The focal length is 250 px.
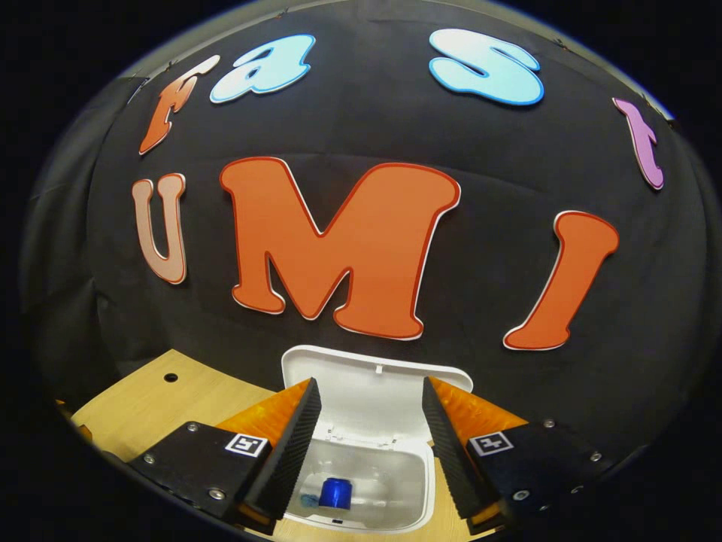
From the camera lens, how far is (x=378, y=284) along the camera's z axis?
0.325m

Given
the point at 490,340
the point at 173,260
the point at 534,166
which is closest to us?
the point at 534,166

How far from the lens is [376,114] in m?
0.246

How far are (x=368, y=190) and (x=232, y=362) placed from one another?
560mm

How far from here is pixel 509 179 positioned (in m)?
0.241

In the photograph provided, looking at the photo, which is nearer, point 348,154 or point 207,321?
point 348,154

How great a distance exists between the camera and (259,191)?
30.1 cm

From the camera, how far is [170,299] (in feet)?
1.535

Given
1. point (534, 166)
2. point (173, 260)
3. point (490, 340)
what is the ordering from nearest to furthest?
point (534, 166), point (490, 340), point (173, 260)

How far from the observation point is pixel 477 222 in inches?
10.63

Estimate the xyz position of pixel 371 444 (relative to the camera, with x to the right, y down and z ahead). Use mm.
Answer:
(11, 250, 232)

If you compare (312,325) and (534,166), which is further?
(312,325)

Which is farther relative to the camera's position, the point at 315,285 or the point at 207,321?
the point at 207,321

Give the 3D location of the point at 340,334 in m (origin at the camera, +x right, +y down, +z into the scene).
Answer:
(-0.035, 0.119, 0.385)

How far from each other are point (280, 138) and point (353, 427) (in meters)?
0.434

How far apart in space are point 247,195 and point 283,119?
138 mm

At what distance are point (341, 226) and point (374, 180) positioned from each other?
78 mm

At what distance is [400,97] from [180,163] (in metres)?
0.398

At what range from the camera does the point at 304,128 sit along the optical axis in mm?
266

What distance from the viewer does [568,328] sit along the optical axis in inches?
11.75

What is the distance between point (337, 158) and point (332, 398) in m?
0.312

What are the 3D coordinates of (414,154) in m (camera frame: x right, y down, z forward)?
(0.064, -0.161, 0.257)

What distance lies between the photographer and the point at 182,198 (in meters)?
0.337
